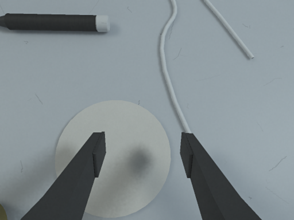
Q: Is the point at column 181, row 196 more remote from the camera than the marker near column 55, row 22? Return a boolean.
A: False
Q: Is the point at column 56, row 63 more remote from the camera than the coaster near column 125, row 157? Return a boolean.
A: True
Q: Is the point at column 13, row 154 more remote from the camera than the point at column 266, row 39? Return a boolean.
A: False
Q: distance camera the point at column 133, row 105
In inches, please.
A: Looking through the camera, the point at column 133, row 105 is about 6.8 in away.
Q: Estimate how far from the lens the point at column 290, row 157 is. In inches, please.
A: The point at column 290, row 157 lies at roughly 6.6 in from the camera.
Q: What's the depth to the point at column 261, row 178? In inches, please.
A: The distance from the camera to the point at column 261, row 178 is 6.4 in.
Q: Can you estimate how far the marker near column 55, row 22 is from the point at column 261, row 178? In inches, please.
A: The real-world distance between the point at column 261, row 178 and the marker near column 55, row 22 is approximately 8.6 in.
